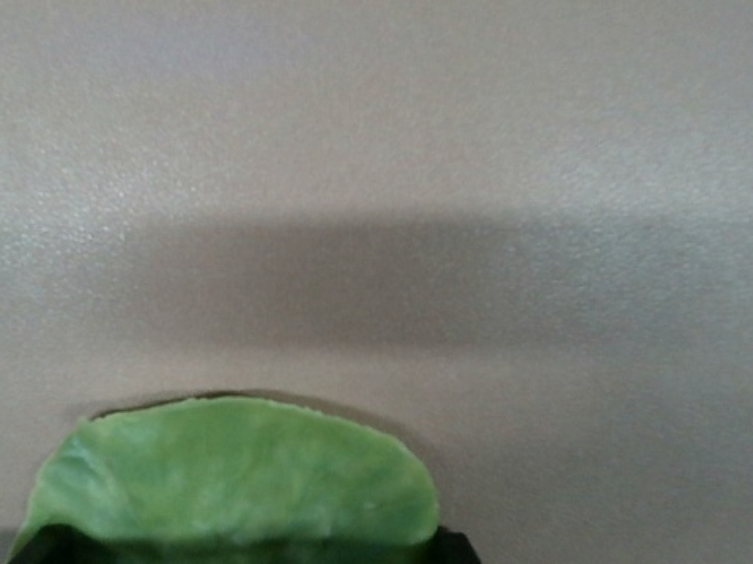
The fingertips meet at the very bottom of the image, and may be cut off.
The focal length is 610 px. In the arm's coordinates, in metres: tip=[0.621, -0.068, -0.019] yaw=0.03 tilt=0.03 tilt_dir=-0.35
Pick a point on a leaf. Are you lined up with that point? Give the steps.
Leaf: pixel (233, 490)
Spot straight below the gripper: (254, 562)
Gap right in the picture ≈ -0.003 m
Gap up in the picture ≈ 0.028 m
Picture right, in the arm's axes = (cos(yaw), sin(yaw)) = (cos(0.03), sin(0.03)) = (1.000, 0.030)
Picture up, in the arm's axes = (-sin(yaw), cos(yaw)) = (-0.030, 1.000)
Move = gap right × picture right + gap up × picture up = -0.003 × (1.000, 0.030) + 0.028 × (-0.030, 1.000) = (-0.004, 0.028) m
New position = tip + move = (0.621, -0.068) + (-0.004, 0.028) = (0.617, -0.040) m
Distance to move = √((-0.004)² + 0.028²) = 0.028 m
Lined up (within 0.02 m)? 0.028 ≥ 0.02, so no
